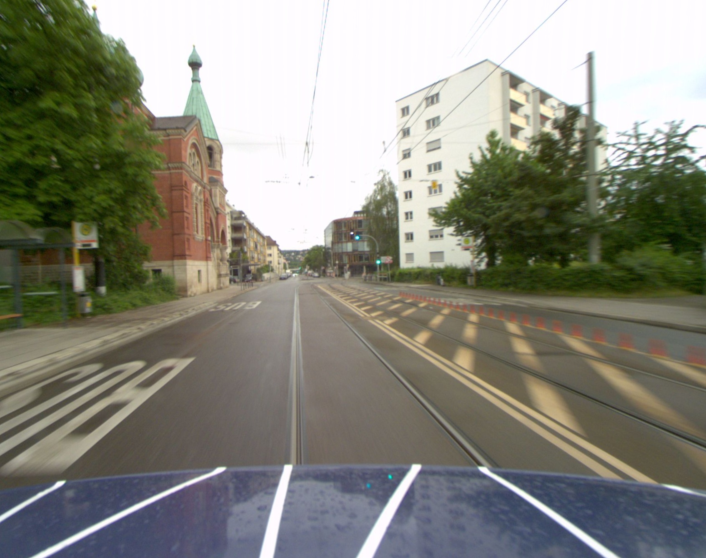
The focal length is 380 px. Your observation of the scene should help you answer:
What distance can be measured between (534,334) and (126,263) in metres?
18.1

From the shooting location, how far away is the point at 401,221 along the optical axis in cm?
5328

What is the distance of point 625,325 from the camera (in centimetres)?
1230

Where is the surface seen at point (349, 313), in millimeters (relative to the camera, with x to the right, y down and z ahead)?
(-288, 1284, 14309)

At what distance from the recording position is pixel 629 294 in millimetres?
19040

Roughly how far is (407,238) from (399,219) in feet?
18.0

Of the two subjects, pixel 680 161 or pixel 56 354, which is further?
pixel 680 161

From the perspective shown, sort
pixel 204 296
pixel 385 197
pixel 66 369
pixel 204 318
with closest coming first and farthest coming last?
1. pixel 66 369
2. pixel 204 318
3. pixel 204 296
4. pixel 385 197

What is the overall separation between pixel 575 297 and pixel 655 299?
310 cm

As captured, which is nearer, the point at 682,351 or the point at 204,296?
the point at 682,351

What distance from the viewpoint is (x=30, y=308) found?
1029cm

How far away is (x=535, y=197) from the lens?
66.1 ft

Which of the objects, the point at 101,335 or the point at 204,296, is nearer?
the point at 101,335

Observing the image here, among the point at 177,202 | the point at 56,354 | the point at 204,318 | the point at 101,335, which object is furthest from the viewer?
the point at 177,202

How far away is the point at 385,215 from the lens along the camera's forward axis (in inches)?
2236

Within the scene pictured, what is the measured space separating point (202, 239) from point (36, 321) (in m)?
18.7

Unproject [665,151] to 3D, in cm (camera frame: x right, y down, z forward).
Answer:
(1972, -831, 2848)

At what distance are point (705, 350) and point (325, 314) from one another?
9551 millimetres

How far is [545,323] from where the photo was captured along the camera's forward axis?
12185 mm

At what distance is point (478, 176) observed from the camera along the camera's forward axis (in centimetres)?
2824

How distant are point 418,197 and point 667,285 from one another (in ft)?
107

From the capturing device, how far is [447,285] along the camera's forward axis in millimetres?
31284

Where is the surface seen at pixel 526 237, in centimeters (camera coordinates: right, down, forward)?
(821, -204, 2039)
